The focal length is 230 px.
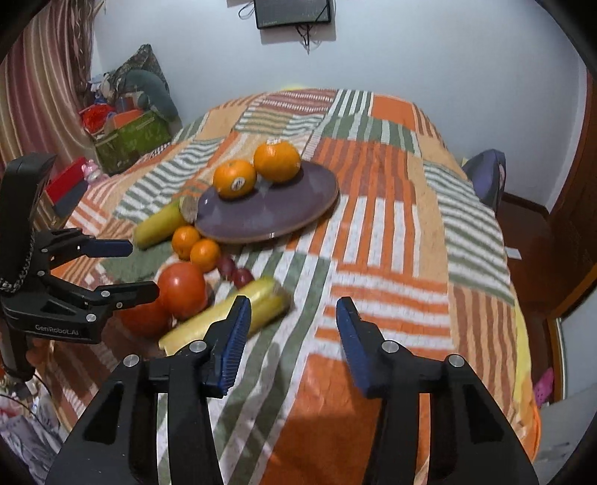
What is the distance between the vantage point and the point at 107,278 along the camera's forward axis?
23.1cm

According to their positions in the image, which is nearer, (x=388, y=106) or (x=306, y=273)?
(x=306, y=273)

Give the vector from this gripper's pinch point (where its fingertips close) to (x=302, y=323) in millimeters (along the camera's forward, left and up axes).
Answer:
(48, -7, -24)

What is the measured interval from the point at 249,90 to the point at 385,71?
2.651 ft

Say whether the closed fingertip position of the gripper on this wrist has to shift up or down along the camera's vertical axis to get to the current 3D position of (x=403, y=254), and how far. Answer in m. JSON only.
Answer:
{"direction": "up", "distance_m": 0.030}

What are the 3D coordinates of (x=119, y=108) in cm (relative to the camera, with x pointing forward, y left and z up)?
(100.9, 115.8, 93.5)

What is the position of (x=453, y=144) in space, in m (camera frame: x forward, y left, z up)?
(1.058, -0.991, 0.634)

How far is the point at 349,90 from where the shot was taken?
55.5 cm

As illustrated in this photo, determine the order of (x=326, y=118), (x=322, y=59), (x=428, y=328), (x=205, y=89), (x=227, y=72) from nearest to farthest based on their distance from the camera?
1. (x=428, y=328)
2. (x=326, y=118)
3. (x=322, y=59)
4. (x=227, y=72)
5. (x=205, y=89)

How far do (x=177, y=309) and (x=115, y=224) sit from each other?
0.944ft

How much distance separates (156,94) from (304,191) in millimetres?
1585

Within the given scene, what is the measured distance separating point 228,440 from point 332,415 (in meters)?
0.074

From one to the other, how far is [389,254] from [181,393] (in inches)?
8.25

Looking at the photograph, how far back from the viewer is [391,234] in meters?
0.230

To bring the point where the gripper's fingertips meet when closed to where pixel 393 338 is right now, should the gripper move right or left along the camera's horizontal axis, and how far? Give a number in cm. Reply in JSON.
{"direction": "right", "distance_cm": 7.8}

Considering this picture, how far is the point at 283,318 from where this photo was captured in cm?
18.4

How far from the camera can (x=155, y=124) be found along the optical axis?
1.262 metres

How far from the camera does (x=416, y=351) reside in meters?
0.148

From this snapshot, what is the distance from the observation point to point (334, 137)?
1.339ft

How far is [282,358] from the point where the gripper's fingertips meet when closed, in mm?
53

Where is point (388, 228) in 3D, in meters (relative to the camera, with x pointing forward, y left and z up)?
(0.235, -0.105, 0.020)

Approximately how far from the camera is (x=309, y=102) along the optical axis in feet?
1.712

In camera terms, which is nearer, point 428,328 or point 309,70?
point 428,328

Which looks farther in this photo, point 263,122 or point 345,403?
point 263,122

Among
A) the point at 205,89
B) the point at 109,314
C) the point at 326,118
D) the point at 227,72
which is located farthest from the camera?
the point at 205,89

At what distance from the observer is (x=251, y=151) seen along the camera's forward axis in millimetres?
437

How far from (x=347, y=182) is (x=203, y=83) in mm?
1459
